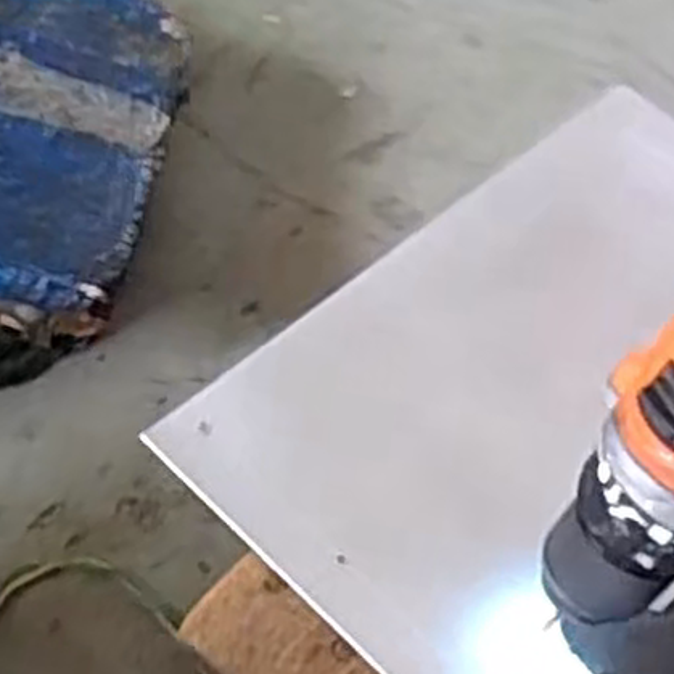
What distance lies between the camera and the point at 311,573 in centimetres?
47.1

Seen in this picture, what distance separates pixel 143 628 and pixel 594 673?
23.9cm

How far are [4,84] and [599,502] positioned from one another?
1.355 feet

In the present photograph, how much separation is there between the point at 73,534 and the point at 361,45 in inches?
16.42

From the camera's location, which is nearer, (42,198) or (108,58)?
(42,198)

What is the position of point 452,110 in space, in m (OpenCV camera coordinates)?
(0.076, -0.149, 0.829)

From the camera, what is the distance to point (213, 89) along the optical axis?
2.701 feet

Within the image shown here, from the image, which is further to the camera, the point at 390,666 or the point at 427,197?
the point at 427,197

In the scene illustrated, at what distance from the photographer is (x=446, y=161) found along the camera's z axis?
799 millimetres

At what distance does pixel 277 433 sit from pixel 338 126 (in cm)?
35.7

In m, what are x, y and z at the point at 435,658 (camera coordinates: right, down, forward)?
(0.038, 0.123, 0.456)

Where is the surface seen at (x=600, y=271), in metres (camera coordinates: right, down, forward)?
(0.124, -0.030, 0.585)

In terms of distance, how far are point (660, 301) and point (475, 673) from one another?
216 millimetres

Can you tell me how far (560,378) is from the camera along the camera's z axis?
1.803ft

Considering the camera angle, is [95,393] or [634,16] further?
[634,16]

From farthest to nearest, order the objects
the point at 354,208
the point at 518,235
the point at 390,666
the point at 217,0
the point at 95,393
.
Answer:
1. the point at 217,0
2. the point at 354,208
3. the point at 95,393
4. the point at 518,235
5. the point at 390,666

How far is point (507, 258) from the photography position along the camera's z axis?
0.578m

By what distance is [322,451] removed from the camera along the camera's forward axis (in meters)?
0.510

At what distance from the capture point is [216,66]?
2.745 feet

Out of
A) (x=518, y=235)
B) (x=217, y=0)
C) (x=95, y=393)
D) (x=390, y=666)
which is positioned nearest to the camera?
(x=390, y=666)

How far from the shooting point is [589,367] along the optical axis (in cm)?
55.5

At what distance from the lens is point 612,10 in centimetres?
90.7

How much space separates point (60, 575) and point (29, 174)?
0.659ft
